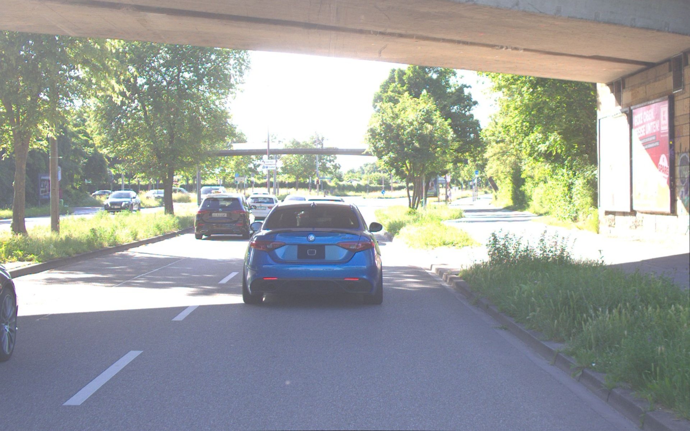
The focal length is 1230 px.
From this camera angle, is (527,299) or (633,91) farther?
(633,91)

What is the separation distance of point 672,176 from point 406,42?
8.07 meters

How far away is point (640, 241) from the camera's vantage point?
30773 millimetres

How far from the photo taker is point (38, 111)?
32.9 meters

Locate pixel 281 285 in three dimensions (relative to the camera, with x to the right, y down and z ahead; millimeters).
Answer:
(-767, 924, 15365)

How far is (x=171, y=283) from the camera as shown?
66.0 feet

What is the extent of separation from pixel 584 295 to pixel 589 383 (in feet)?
7.78

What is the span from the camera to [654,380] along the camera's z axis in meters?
8.46

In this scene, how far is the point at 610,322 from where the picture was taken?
10.7m

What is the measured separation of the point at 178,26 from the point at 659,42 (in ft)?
33.6

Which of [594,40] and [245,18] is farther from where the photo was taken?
[594,40]

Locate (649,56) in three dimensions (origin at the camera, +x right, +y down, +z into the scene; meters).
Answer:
(7.08, -3.56, 28.44)

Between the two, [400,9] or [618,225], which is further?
[618,225]

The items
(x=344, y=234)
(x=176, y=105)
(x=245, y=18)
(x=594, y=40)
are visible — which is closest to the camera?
(x=344, y=234)

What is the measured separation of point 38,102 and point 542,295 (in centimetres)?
2148

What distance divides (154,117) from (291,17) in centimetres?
3092

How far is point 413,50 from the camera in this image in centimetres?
2715

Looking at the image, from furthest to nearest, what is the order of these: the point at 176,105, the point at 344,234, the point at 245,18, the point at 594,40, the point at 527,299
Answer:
the point at 176,105
the point at 594,40
the point at 245,18
the point at 344,234
the point at 527,299

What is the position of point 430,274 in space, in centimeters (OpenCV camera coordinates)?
(166, 119, 2320)

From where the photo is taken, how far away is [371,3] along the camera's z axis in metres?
20.2

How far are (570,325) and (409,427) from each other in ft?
13.7

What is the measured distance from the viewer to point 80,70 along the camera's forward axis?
3176cm

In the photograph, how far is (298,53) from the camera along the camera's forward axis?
89.5ft
